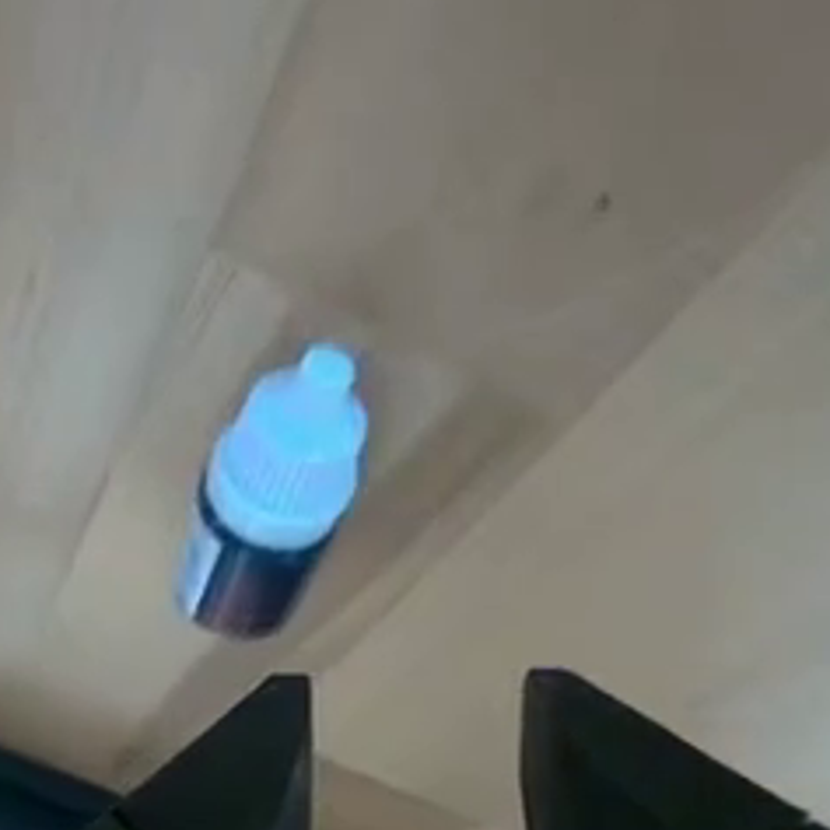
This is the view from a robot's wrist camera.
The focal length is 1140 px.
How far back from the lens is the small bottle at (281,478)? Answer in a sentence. The image puts the small bottle at (281,478) at a depth of 131 mm.
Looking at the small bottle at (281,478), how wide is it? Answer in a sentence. The physical width of the small bottle at (281,478) comes out to 17 mm.
